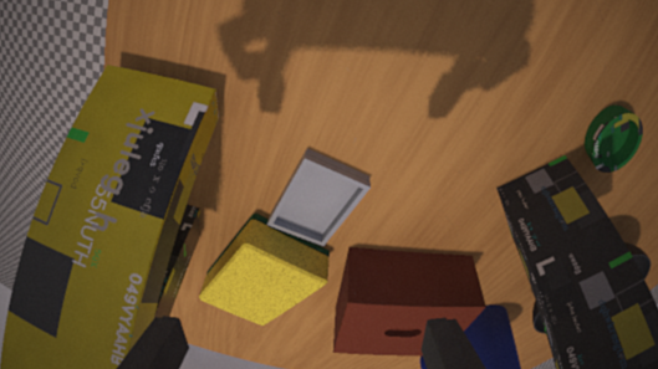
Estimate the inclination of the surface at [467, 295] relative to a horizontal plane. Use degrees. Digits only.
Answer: 90
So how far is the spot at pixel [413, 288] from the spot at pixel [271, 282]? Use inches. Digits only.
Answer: 4
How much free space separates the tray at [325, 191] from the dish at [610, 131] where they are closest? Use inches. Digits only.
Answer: 6
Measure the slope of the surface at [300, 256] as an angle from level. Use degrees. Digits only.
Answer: 90
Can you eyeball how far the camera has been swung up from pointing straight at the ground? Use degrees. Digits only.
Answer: 40
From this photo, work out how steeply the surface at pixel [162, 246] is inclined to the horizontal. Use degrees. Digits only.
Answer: 90
